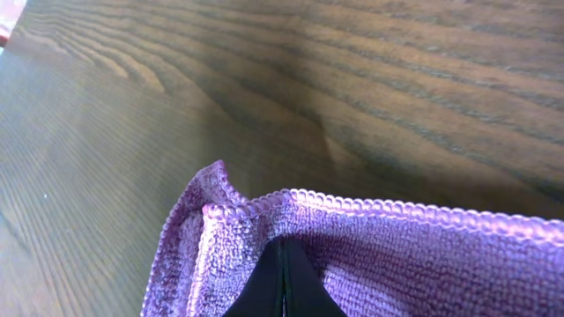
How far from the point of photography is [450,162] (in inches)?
4.15

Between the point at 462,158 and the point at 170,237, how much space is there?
0.119 metres

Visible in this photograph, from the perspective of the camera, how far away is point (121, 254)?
0.620 feet

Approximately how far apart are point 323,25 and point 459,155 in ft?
0.307

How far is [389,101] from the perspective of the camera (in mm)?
123

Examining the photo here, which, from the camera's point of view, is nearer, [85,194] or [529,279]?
[529,279]

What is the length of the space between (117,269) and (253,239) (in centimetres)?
13.2

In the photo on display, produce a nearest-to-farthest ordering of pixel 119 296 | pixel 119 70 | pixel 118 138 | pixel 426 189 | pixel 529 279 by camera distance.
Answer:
1. pixel 529 279
2. pixel 426 189
3. pixel 119 296
4. pixel 118 138
5. pixel 119 70

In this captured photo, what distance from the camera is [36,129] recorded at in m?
0.324

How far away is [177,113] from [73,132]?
0.489 feet

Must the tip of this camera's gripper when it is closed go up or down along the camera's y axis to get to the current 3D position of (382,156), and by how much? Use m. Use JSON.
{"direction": "up", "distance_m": 0.035}

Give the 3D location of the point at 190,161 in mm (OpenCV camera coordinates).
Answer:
(-55, 3, 177)

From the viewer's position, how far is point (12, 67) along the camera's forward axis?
1.428 feet

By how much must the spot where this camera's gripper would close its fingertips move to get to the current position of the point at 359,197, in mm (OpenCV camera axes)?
(33, -18, 24)

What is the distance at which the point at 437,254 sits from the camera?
0.087m

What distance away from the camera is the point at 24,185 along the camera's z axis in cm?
30.1

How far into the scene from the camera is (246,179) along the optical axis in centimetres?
15.2

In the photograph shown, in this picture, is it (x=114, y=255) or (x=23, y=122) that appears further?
(x=23, y=122)

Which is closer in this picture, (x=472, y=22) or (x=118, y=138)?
(x=472, y=22)

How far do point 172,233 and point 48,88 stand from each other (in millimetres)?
336

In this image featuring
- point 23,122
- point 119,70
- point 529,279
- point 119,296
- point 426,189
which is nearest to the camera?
point 529,279

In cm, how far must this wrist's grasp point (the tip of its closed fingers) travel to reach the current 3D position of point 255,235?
1.7

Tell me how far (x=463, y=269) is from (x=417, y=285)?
1.5 centimetres

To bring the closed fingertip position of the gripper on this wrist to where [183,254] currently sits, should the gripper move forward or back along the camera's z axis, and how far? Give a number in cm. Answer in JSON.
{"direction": "forward", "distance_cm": 2.6}

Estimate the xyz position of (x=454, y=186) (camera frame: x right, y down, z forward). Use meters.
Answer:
(0.063, 0.010, 0.103)

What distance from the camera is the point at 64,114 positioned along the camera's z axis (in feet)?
0.961

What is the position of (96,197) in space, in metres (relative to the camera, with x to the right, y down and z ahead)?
(-0.143, 0.032, 0.222)
